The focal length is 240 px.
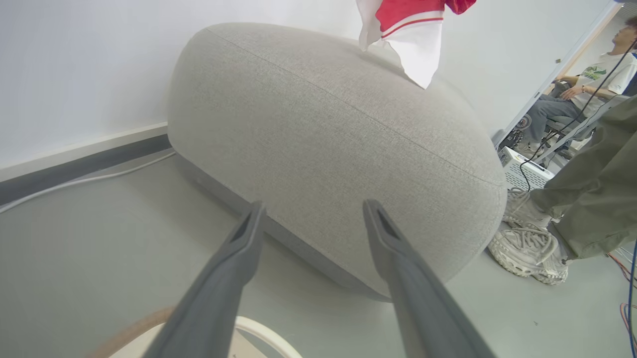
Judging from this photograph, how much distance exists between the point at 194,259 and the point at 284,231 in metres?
0.179

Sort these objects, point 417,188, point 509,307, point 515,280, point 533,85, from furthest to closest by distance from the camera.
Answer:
point 533,85
point 515,280
point 509,307
point 417,188

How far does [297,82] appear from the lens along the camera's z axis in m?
0.325

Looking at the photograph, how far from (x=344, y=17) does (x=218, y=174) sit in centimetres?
99.0

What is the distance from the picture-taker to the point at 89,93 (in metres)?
0.412

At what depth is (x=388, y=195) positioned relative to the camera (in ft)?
1.001

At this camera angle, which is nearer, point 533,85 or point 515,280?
point 515,280

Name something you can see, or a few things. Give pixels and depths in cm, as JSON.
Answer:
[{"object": "grey sofa", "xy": [323, 129], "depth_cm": 31.5}]

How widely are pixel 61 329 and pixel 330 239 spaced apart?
376mm

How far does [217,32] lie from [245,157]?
7.71 inches

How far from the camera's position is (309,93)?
1.049ft

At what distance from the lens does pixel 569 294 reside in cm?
81.4

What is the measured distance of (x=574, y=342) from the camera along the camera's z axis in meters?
0.644

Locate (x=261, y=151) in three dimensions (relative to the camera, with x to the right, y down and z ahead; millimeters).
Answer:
(-86, -57, 360)

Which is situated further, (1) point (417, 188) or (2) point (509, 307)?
(2) point (509, 307)

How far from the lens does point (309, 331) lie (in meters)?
0.412

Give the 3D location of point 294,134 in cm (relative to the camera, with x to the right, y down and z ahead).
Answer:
(-3.4, -7.6, 33.0)

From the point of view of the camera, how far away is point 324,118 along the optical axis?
1.029 feet
